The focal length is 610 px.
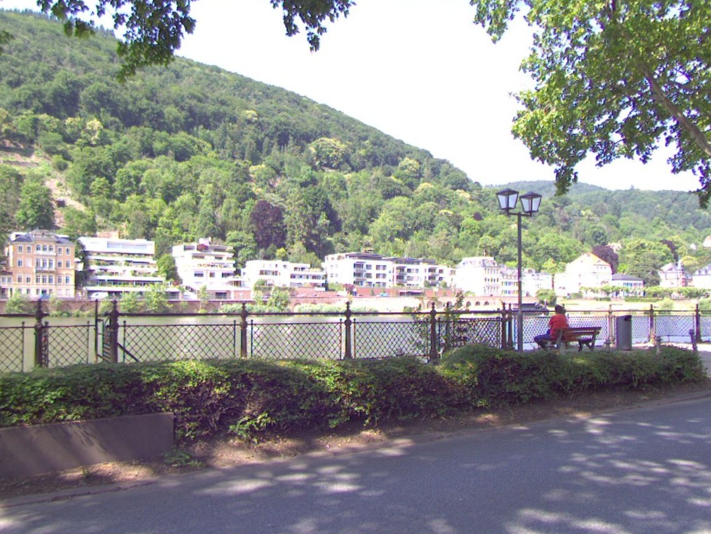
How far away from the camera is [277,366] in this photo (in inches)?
247

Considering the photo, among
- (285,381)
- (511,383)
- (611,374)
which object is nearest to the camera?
(285,381)

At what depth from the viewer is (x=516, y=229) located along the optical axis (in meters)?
14.4

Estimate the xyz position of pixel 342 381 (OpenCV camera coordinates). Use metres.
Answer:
(-0.15, 1.21, 6.63)

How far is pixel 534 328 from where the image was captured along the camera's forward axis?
16071 mm

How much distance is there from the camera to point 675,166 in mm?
33493

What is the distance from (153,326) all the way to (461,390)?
495cm

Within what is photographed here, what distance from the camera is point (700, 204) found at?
109ft

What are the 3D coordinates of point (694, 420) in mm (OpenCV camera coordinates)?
(4151, 1827, 7909)

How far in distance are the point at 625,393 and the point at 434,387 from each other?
391 centimetres

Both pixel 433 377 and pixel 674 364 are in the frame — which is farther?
pixel 674 364

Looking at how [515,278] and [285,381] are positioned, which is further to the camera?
[515,278]

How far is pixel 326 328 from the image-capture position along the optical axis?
11.6 m

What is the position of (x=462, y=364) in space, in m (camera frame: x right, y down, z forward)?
(1.32, 1.18, 7.78)

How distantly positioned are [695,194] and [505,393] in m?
28.7

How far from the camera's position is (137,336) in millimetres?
9395

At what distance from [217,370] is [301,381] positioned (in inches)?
37.8

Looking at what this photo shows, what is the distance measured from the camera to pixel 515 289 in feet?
47.0

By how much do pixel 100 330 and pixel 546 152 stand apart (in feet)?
55.4

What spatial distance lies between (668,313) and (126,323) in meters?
20.3

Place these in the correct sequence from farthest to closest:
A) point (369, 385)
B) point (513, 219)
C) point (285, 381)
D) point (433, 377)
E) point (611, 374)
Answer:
point (513, 219), point (611, 374), point (433, 377), point (369, 385), point (285, 381)

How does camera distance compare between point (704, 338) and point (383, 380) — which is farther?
point (704, 338)

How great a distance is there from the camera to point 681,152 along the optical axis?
3222 centimetres
